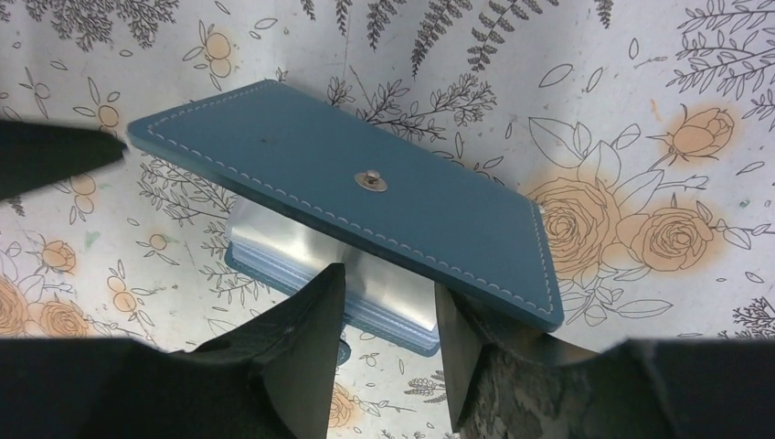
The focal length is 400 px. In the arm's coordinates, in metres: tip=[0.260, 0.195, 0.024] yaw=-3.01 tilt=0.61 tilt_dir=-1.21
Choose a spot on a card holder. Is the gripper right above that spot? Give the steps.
Card holder: at (275, 145)
Where the gripper would land: (390, 270)
Error right in the image ≈ -0.025 m
Error up in the image ≈ 0.050 m
Image right, in the arm's axes = (cos(yaw), sin(yaw)) = (cos(-3.01), sin(-3.01)) = (-0.991, -0.131)
Image up, in the arm's axes = (-sin(yaw), cos(yaw)) = (0.131, -0.991)
Move = error right * image right + error up * image up = -0.025 * (-0.991, -0.131) + 0.050 * (0.131, -0.991) = (0.031, -0.046) m
New position = tip + move = (0.260, 0.195) + (0.031, -0.046) = (0.291, 0.149) m
Length of the move = sqrt(0.031^2 + (-0.046)^2) = 0.055 m
Lined up (within 0.02 m)? 0.055 >= 0.02, so no
